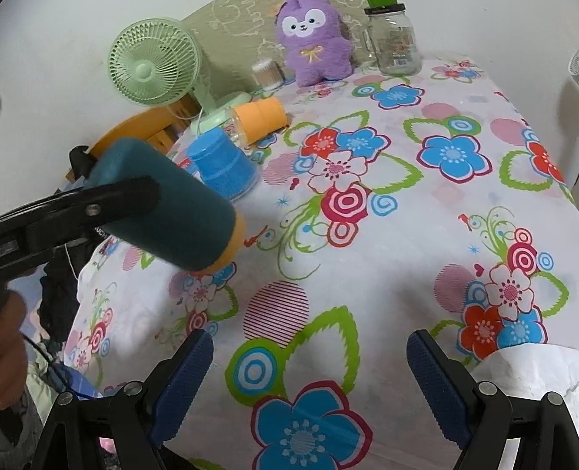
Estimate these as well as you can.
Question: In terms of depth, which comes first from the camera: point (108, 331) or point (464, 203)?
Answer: point (464, 203)

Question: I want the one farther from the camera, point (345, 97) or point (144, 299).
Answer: point (345, 97)

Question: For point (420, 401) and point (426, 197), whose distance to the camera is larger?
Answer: point (426, 197)

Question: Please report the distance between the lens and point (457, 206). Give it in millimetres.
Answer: 197 mm

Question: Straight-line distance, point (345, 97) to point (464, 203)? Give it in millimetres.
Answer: 303 mm

